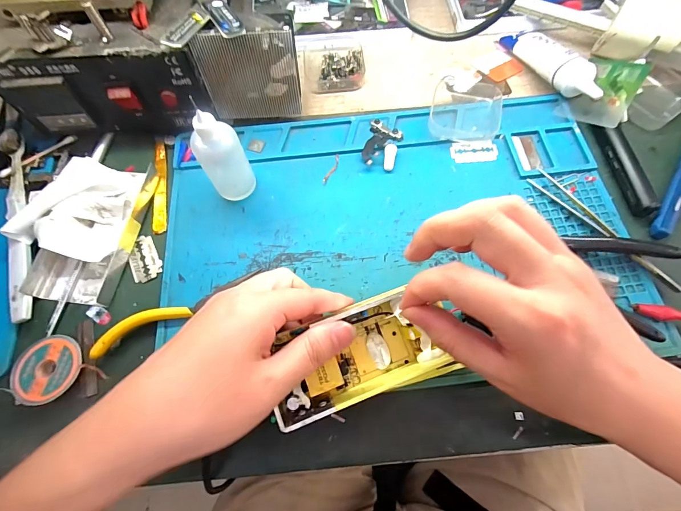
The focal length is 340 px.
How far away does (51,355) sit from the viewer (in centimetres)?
24.0

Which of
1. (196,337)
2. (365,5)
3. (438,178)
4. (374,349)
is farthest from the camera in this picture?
(365,5)

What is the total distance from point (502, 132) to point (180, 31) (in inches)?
11.09

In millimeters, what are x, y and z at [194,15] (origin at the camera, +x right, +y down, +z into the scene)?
(-111, -182, 255)

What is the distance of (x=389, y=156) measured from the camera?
306mm

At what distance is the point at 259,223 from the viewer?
0.952 feet

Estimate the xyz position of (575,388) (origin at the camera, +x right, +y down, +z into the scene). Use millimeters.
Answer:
(105, 59, 150)

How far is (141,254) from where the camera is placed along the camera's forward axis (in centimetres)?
28.1

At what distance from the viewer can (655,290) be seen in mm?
257

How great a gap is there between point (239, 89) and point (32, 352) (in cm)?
26.3

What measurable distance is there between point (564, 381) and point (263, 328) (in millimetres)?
144

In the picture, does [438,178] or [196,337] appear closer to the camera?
[196,337]

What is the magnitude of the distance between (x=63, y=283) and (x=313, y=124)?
0.26 metres

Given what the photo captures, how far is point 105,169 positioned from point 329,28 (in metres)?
0.28

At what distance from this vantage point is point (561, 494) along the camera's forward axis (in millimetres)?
407

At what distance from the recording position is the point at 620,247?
0.857ft

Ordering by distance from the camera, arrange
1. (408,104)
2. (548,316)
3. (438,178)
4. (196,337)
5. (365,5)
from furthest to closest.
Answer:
1. (365,5)
2. (408,104)
3. (438,178)
4. (196,337)
5. (548,316)

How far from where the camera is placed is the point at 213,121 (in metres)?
0.23

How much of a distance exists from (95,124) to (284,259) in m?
0.21

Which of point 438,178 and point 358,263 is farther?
point 438,178

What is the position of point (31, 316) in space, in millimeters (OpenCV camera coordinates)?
(-237, 47, 258)

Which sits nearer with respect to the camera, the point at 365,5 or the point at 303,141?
the point at 303,141

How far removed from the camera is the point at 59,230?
10.62 inches
